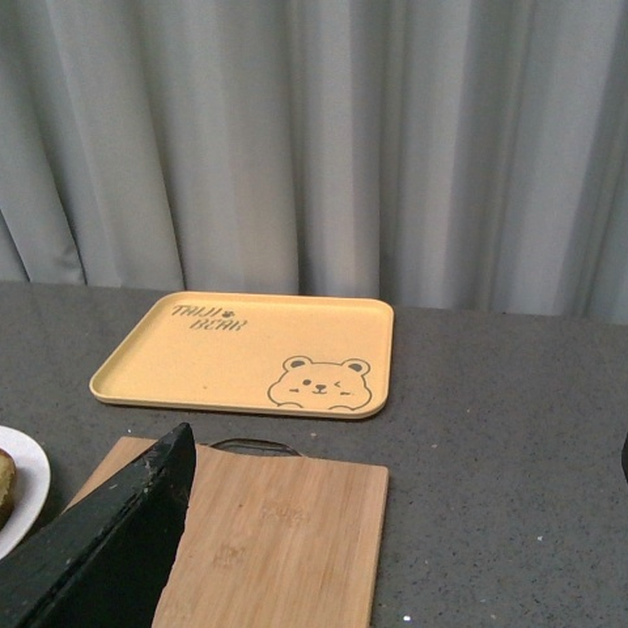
<question>relative position of the plate at (30,458) wrt fingertips in gripper coords
Use a full sentence.</question>
<answer>From the current fingertip position, the plate at (30,458) is reached by moving 27.9 cm to the left, 24.5 cm down and 23.8 cm forward.</answer>
